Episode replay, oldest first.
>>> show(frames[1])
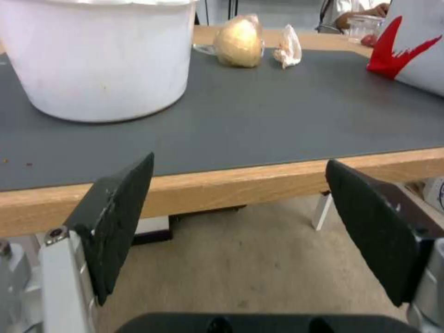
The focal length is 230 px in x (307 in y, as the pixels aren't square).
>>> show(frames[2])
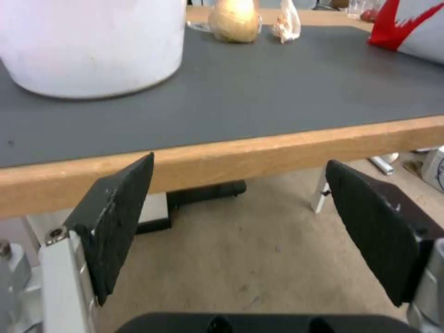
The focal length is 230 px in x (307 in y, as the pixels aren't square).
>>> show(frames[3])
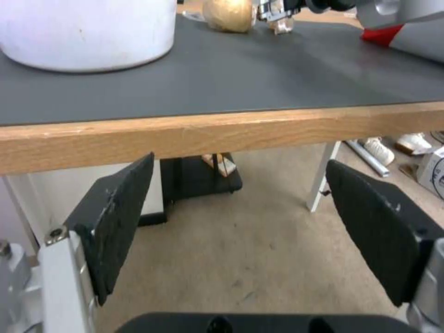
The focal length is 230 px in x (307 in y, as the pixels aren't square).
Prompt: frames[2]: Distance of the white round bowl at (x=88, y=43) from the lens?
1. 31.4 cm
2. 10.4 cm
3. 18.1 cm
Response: 3.

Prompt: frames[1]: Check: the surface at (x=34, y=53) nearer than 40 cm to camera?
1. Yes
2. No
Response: 1.

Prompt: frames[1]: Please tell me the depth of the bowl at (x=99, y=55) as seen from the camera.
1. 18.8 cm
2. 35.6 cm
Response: 1.

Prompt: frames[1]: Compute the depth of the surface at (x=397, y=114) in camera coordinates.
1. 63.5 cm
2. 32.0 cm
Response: 2.

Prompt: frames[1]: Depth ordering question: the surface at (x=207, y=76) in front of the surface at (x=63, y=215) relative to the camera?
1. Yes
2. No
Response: 2.

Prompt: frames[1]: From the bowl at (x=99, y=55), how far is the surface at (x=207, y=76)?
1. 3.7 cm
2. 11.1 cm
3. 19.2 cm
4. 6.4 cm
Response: 3.

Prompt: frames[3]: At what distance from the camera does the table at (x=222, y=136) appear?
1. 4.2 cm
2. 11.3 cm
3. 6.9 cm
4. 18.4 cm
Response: 4.

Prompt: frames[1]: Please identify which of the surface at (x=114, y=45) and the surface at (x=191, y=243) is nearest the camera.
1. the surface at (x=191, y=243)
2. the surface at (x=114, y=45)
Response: 2.

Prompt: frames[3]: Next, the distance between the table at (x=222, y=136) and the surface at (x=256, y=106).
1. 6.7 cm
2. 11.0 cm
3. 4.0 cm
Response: 3.

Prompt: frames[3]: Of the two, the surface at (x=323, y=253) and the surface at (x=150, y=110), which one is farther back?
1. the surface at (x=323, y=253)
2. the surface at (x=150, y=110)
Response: 1.

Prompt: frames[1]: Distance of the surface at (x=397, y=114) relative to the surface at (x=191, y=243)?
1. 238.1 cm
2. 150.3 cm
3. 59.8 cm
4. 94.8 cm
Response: 4.

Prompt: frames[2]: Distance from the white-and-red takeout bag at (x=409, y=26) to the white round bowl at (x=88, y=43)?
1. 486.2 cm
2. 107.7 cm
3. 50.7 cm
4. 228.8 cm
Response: 3.

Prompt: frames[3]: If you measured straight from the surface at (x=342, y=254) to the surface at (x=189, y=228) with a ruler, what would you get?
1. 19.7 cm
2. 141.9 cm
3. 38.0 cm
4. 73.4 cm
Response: 4.

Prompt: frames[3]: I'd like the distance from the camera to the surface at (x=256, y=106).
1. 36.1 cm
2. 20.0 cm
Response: 2.

